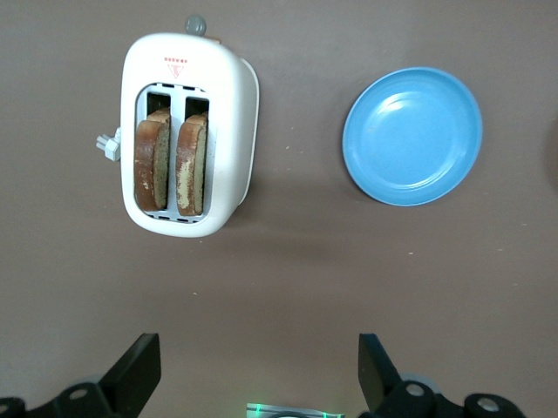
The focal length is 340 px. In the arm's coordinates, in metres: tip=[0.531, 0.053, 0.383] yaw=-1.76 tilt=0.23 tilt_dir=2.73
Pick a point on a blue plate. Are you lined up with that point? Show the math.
Blue plate: at (412, 134)
Going straight down, the gripper lands at: (287, 176)
Error right in the picture: about 0.188 m
Error up in the picture: about 0.062 m
Picture right, in the arm's axes = (cos(yaw), sin(yaw)) = (cos(-1.76), sin(-1.76)) = (-0.188, -0.982)
Picture up, in the arm's axes = (-sin(yaw), cos(yaw)) = (0.982, -0.188)
Move = error right * picture right + error up * picture up = 0.188 * (-0.188, -0.982) + 0.062 * (0.982, -0.188) = (0.026, -0.196) m
New position = tip + move = (0.531, 0.053) + (0.026, -0.196) = (0.557, -0.143) m
Distance to move = sqrt(0.026^2 + (-0.196)^2) = 0.198 m
Lined up (within 0.02 m)? 0.198 >= 0.02, so no
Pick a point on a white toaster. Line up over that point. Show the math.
White toaster: at (231, 97)
Going straight down, the gripper lands at: (287, 176)
Error right in the picture: about -0.051 m
Error up in the picture: about 0.118 m
Picture right, in the arm's axes = (cos(yaw), sin(yaw)) = (cos(-1.76), sin(-1.76)) = (-0.188, -0.982)
Picture up, in the arm's axes = (-sin(yaw), cos(yaw)) = (0.982, -0.188)
Move = error right * picture right + error up * picture up = -0.051 * (-0.188, -0.982) + 0.118 * (0.982, -0.188) = (0.125, 0.028) m
New position = tip + move = (0.531, 0.053) + (0.125, 0.028) = (0.656, 0.081) m
Distance to move = sqrt(0.125^2 + 0.028^2) = 0.128 m
Lined up to begin with (within 0.02 m)? 0.128 >= 0.02, so no
